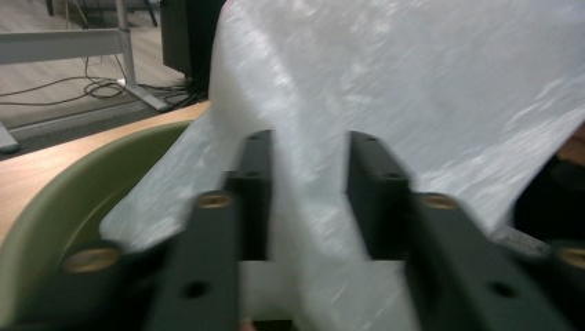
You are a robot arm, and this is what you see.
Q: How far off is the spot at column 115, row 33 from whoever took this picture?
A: about 175 cm
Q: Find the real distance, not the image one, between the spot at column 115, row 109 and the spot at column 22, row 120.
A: about 42 cm
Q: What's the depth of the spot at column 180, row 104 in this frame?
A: about 194 cm
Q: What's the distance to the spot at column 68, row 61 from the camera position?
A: about 216 cm
